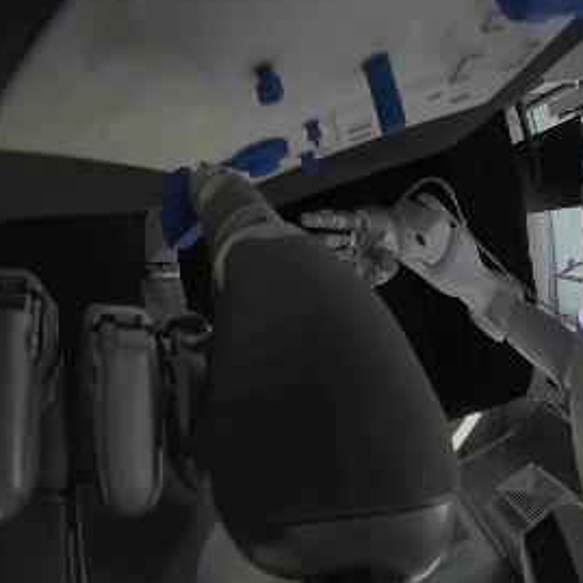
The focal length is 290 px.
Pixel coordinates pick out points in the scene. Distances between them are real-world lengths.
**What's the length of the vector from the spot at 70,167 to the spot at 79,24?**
13.8 cm

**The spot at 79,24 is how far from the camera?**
6.7 cm

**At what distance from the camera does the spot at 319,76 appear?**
15.5 cm

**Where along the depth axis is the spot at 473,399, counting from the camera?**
141.7 cm

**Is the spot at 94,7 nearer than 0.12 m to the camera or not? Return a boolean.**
true

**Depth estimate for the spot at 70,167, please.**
17.0 cm

